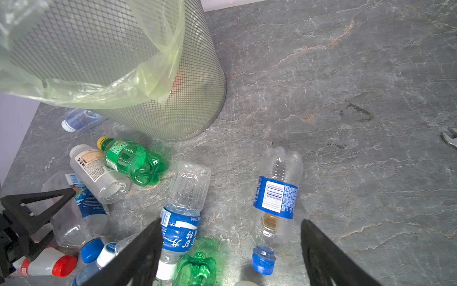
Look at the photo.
(1) From the fingertips, how far forward (along the gripper axis) is the white label at <91, 160>? Reply in plain English.
Solution: The axial distance from the jaws to the white label at <91, 160> is 21.1 cm.
(2) How far do the fingertips need to slide left or right to match up with the white label at <91, 160>? Reply in plain English.
Solution: The sideways correction needed to align the end effector with the white label at <91, 160> is 27.8 cm left.
